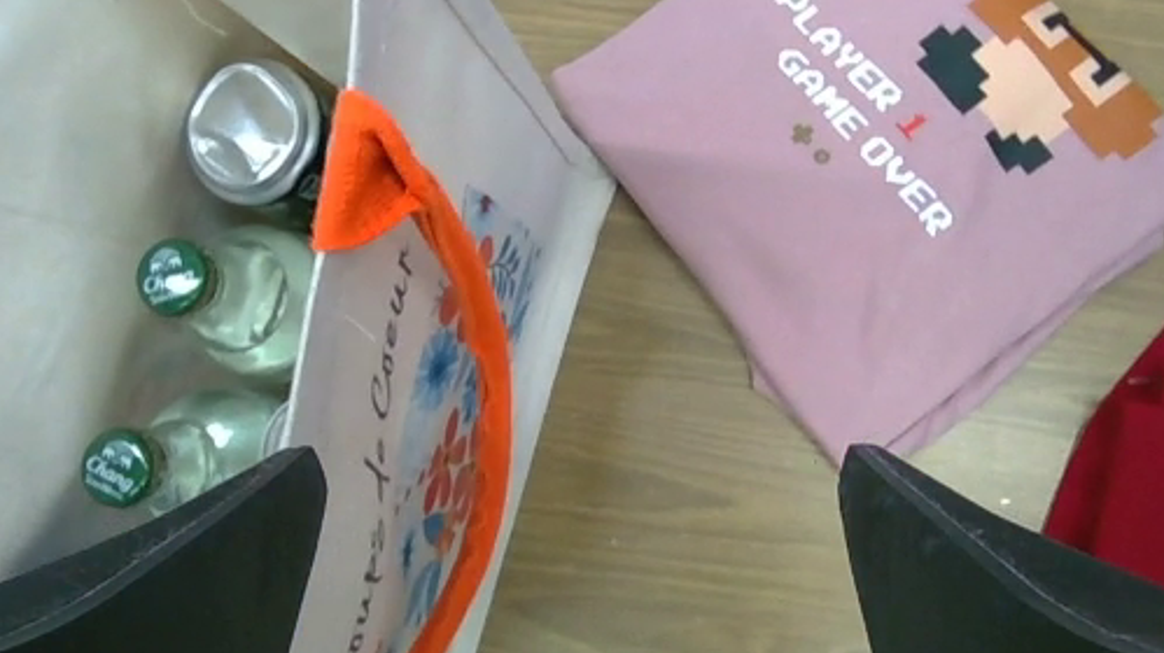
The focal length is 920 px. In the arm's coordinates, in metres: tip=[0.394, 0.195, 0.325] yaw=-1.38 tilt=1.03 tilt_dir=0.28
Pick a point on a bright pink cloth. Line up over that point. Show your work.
Bright pink cloth: at (882, 150)
Going straight down, the gripper lands at: (693, 481)
Offset right in the image ≈ 0.094 m
Offset up in the image ≈ 0.153 m
Image right, in the arm's axes = (cos(yaw), sin(yaw)) = (cos(-1.38), sin(-1.38)) = (0.190, -0.982)
Image up, in the arm's axes = (-sin(yaw), cos(yaw)) = (0.982, 0.190)
Move = offset right · image right + offset up · image up = 0.094 · (0.190, -0.982) + 0.153 · (0.982, 0.190) = (0.168, -0.063) m
Goal = tip + move = (0.394, 0.195) + (0.168, -0.063) = (0.562, 0.132) m
Length of the move = √(0.168² + (-0.063)²) = 0.179 m
Already lined up (within 0.02 m)? 0.179 ≥ 0.02, so no
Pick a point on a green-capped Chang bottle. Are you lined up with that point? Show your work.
Green-capped Chang bottle: at (241, 285)
Going straight down, the gripper lands at: (693, 481)
Offset right in the image ≈ -0.155 m
Offset up in the image ≈ 0.072 m
Image right, in the arm's axes = (cos(yaw), sin(yaw)) = (cos(-1.38), sin(-1.38)) = (0.190, -0.982)
Image up, in the arm's axes = (-sin(yaw), cos(yaw)) = (0.982, 0.190)
Move = offset right · image right + offset up · image up = -0.155 · (0.190, -0.982) + 0.072 · (0.982, 0.190) = (0.041, 0.166) m
Goal = tip + move = (0.394, 0.195) + (0.041, 0.166) = (0.435, 0.361) m
Length of the move = √(0.041² + 0.166²) = 0.171 m
Lined up (within 0.02 m)? 0.171 ≥ 0.02, so no
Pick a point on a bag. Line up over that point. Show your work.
Bag: at (43, 22)
Going straight down, the gripper lands at: (693, 481)
Offset right in the image ≈ -0.182 m
Offset up in the image ≈ 0.139 m
Image right, in the arm's axes = (cos(yaw), sin(yaw)) = (cos(-1.38), sin(-1.38)) = (0.190, -0.982)
Image up, in the arm's axes = (-sin(yaw), cos(yaw)) = (0.982, 0.190)
Move = offset right · image right + offset up · image up = -0.182 · (0.190, -0.982) + 0.139 · (0.982, 0.190) = (0.102, 0.205) m
Goal = tip + move = (0.394, 0.195) + (0.102, 0.205) = (0.496, 0.400) m
Length of the move = √(0.102² + 0.205²) = 0.229 m
Already lined up (within 0.02 m)? 0.229 ≥ 0.02, so no
